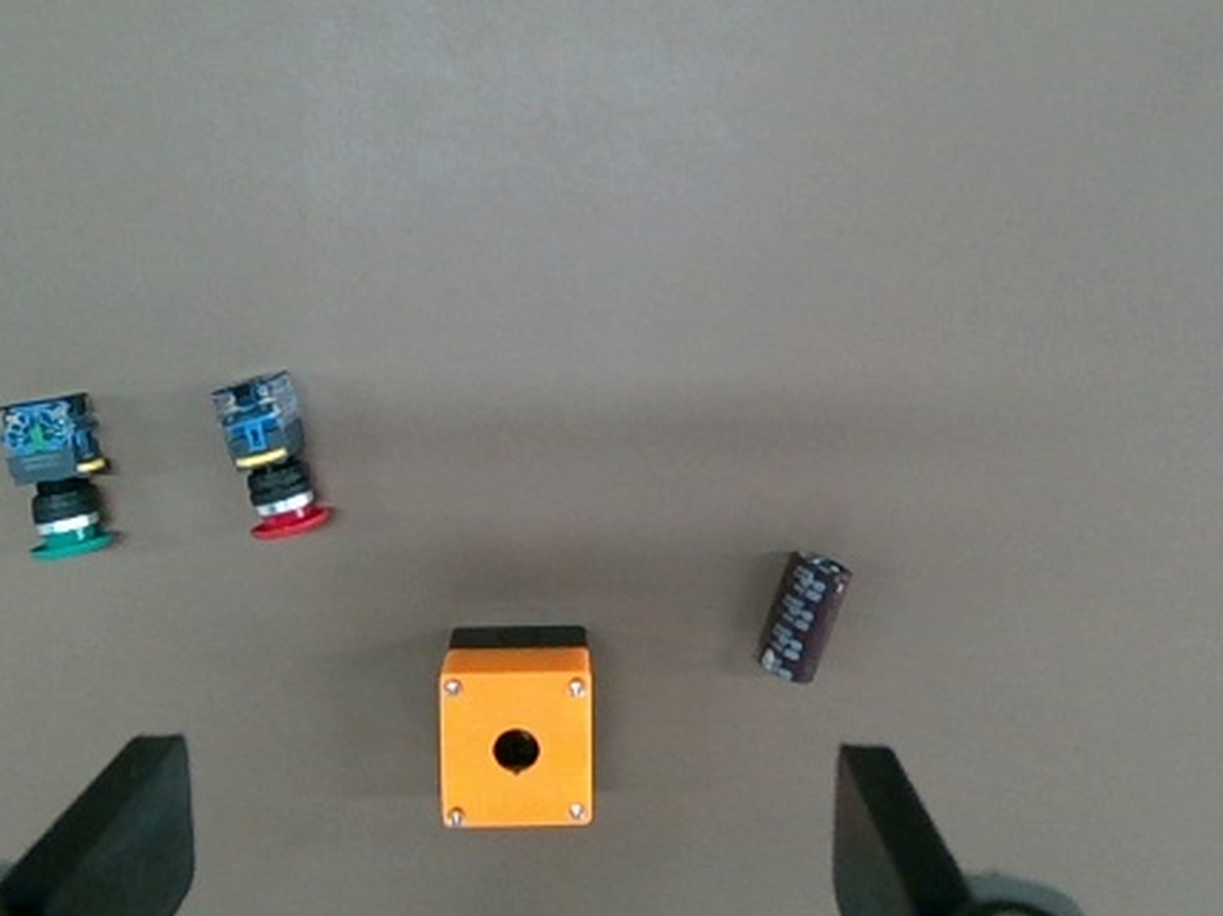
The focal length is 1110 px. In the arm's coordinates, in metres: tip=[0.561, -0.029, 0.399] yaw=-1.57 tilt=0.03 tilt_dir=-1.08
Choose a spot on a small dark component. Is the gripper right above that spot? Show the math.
Small dark component: pixel (812, 581)
Going straight down, the gripper lands at: (546, 409)
Error right in the picture ≈ 0.132 m
Error up in the picture ≈ -0.088 m
Picture right, in the arm's axes = (cos(yaw), sin(yaw)) = (cos(-1.57), sin(-1.57)) = (0.001, -1.000)
Picture up, in the arm's axes = (-sin(yaw), cos(yaw)) = (1.000, 0.001)
Move = error right * picture right + error up * picture up = 0.132 * (0.001, -1.000) + (-0.088) * (1.000, 0.001) = (-0.088, -0.132) m
New position = tip + move = (0.561, -0.029) + (-0.088, -0.132) = (0.473, -0.161) m
Length of the move = sqrt((-0.088)^2 + (-0.132)^2) = 0.159 m
Lined up (within 0.02 m)? 0.159 >= 0.02, so no
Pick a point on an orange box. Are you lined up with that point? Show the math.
Orange box: pixel (516, 687)
Going straight down, the gripper lands at: (546, 409)
Error right in the picture ≈ -0.016 m
Error up in the picture ≈ -0.124 m
Picture right, in the arm's axes = (cos(yaw), sin(yaw)) = (cos(-1.57), sin(-1.57)) = (0.001, -1.000)
Picture up, in the arm's axes = (-sin(yaw), cos(yaw)) = (1.000, 0.001)
Move = error right * picture right + error up * picture up = -0.016 * (0.001, -1.000) + (-0.124) * (1.000, 0.001) = (-0.124, 0.016) m
New position = tip + move = (0.561, -0.029) + (-0.124, 0.016) = (0.437, -0.013) m
Length of the move = sqrt((-0.124)^2 + 0.016^2) = 0.125 m
Lined up (within 0.02 m)? 0.125 >= 0.02, so no
